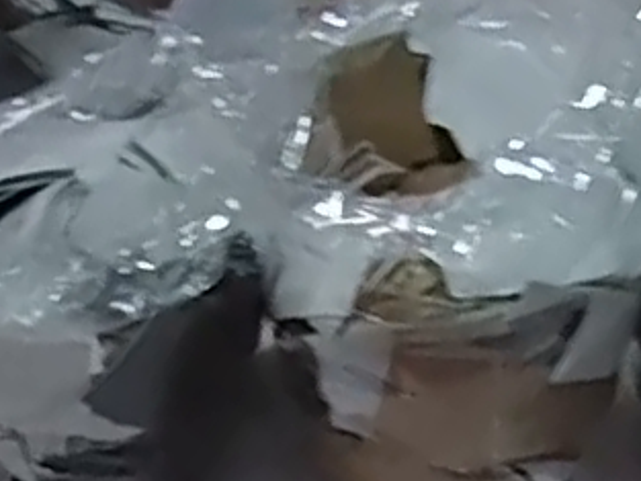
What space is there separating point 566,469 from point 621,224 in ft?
0.41

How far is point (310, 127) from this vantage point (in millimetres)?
536

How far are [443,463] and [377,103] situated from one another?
19.0cm

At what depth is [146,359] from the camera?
533 mm

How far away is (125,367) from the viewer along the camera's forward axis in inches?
20.80

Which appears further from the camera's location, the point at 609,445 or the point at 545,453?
the point at 609,445

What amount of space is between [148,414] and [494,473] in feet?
0.51

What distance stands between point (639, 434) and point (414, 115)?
0.20 m

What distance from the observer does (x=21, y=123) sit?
2.079 ft

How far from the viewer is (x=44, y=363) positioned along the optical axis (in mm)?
529

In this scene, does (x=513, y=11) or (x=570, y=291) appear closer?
(x=570, y=291)

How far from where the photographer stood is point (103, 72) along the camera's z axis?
659mm

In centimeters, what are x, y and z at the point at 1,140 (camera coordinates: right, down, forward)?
(-16.3, -5.1, 63.0)

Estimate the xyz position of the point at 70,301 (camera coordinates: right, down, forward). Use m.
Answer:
(-0.105, 0.026, 0.519)

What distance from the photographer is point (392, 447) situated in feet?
1.80

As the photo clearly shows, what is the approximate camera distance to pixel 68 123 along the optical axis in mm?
663

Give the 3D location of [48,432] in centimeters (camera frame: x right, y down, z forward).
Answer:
(-12.2, 8.6, 55.3)

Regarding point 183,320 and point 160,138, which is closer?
point 183,320

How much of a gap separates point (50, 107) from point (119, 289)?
0.16 m

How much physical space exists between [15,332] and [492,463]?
8.45 inches

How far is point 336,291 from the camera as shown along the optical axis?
51.5cm
